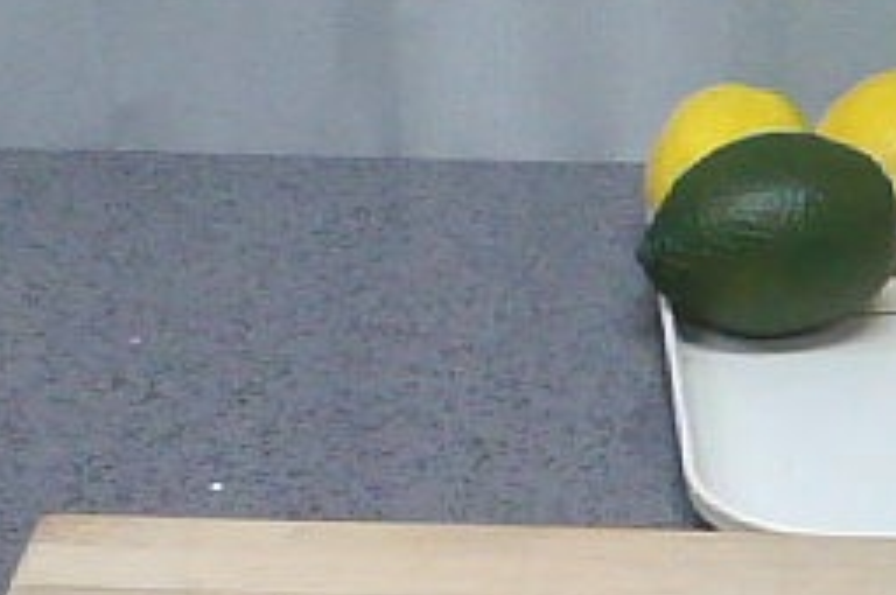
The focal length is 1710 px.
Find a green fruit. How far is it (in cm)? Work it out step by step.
Pixel: (775, 236)
Opposite edges: (652, 275), (894, 194)
Size in the image = √((894 - 652)² + (275 - 194)²) = 255 px
True size ≈ 8.2 cm
Depth = focal length · true size / size in the image = 1710 · 8.2 / 255 = 55.0 cm
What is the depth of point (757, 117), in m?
0.628
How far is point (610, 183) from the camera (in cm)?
72.7
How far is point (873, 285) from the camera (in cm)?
57.5
